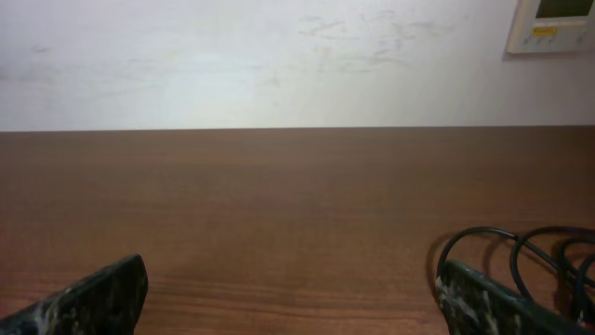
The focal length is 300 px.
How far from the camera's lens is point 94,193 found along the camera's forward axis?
0.453 meters

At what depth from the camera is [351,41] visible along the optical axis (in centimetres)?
54.5

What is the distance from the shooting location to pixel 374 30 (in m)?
0.533

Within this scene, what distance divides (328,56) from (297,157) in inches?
7.96

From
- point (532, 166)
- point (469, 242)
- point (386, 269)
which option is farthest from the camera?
point (532, 166)

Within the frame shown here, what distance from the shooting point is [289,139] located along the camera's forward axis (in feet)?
1.947

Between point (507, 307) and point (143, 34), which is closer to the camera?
point (507, 307)

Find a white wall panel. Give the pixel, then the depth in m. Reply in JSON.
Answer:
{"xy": [550, 27], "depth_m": 0.495}

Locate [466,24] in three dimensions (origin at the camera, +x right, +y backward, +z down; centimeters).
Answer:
(29.7, -51.7, -24.5)

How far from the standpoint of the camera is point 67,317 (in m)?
0.061

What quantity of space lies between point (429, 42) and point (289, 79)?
0.262 m

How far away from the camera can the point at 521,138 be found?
0.553 meters

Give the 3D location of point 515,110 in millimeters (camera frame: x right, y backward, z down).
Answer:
(430, -582, -109)

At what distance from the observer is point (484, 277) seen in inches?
3.09

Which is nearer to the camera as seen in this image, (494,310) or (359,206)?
(494,310)

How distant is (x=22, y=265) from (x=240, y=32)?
464 mm

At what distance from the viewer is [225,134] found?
62.6cm

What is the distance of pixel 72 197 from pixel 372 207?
43.7 centimetres
